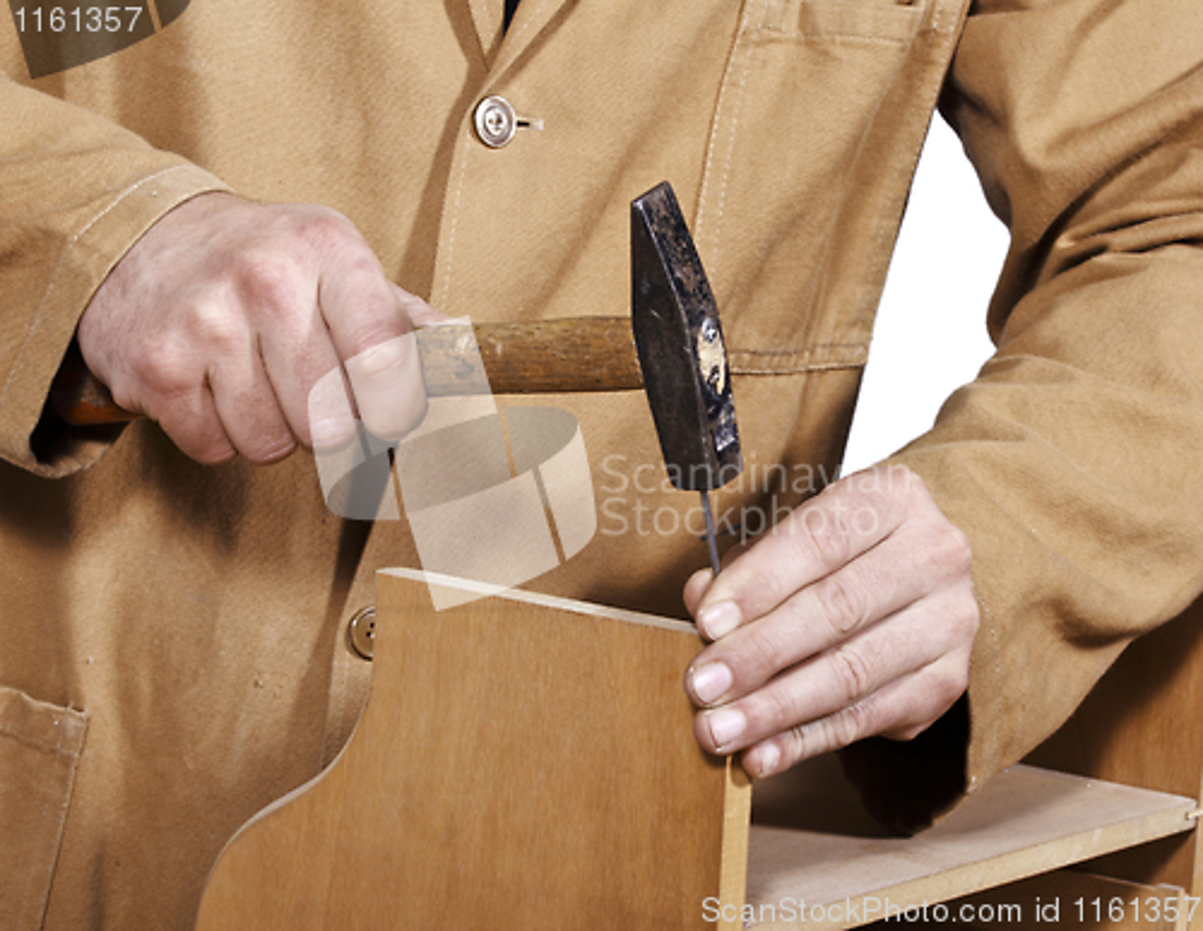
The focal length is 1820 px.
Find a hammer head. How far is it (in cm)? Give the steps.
Pixel: (682, 347)
Edges: (650, 191), (708, 489)
Span in pixels = sqrt((708 - 650)^2 + (489 - 191)^2) = 304 px
True span: about 10.6 cm
Depth = focal length * true span / span in pixels = 1820 * 10.6 / 304 = 63.5 cm
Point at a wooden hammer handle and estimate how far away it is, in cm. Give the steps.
Pixel: (446, 366)
Edges: (51, 395), (633, 347)
Span in pixels = sqrt((633 - 51)^2 + (395 - 347)^2) = 584 px
True span: about 22.7 cm
Depth = focal length * true span / span in pixels = 1820 * 22.7 / 584 = 70.7 cm
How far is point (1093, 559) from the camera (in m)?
0.791
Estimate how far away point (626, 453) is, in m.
0.938
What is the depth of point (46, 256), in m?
0.717
